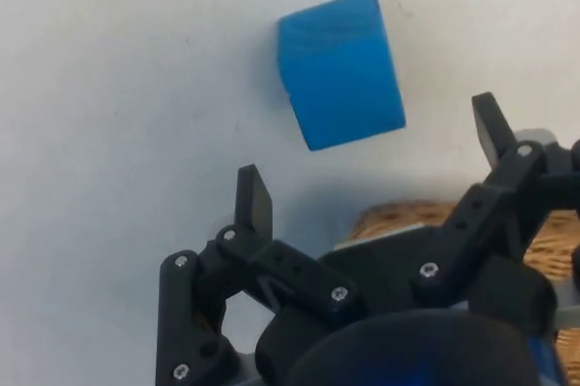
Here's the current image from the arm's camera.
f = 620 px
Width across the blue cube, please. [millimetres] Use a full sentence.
The estimated width of the blue cube is 47 mm.
